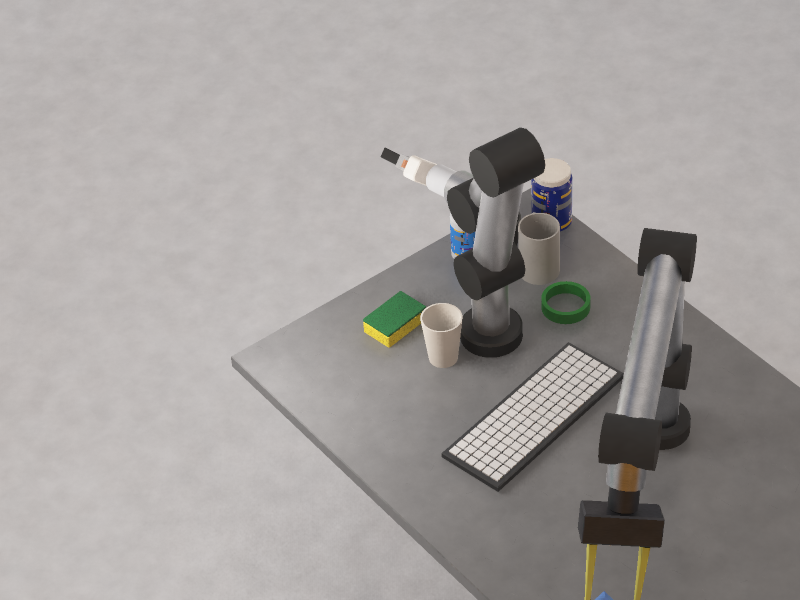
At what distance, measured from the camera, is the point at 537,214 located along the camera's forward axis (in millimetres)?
4250

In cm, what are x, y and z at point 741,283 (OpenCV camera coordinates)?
(80.8, -3.9, 530.4)

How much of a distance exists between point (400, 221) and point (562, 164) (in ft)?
4.084

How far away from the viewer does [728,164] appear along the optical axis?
221.23 inches

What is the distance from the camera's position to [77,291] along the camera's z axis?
5.397m

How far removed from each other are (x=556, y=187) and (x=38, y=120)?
203.4 centimetres

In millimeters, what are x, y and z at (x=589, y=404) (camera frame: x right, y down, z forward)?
(340, 187, 4022)

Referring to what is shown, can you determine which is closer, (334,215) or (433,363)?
(433,363)

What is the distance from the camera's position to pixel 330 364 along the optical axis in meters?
4.146

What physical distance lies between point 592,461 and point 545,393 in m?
0.171

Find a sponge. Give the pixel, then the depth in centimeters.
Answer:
[394, 319], 417.4 centimeters

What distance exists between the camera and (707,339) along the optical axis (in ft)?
13.599

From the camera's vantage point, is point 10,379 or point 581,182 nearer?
point 10,379

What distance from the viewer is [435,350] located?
4.089 metres

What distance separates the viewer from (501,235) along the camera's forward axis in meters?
3.927

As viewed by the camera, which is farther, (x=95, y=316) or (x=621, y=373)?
(x=95, y=316)

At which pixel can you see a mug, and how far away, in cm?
(540, 247), 420.7 cm

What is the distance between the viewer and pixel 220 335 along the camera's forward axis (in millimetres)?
5263

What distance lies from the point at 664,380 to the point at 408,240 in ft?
5.607
